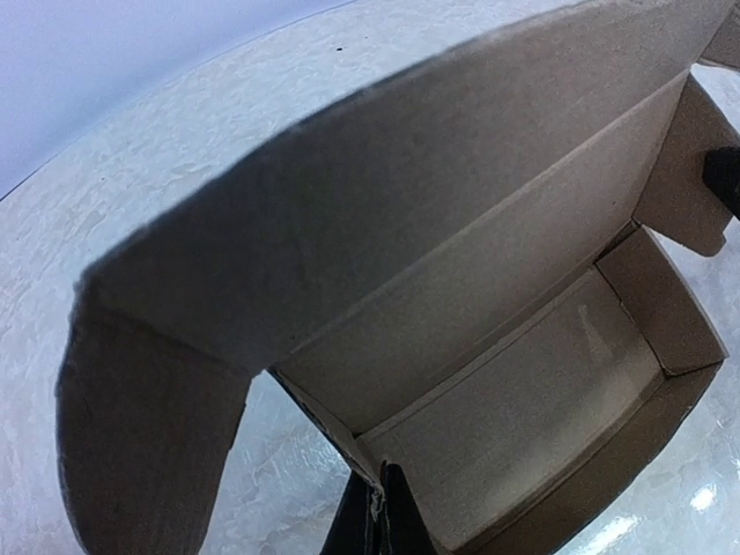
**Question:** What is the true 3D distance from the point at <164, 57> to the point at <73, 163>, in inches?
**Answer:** 7.3 in

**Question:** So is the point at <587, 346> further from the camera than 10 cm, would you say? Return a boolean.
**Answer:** true

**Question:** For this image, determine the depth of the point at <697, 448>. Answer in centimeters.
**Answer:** 17.5 cm

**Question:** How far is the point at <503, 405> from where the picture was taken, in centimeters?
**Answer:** 20.2 cm

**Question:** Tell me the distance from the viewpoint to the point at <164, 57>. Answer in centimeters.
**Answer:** 44.5 cm

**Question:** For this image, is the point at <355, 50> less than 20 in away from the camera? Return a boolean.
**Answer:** true

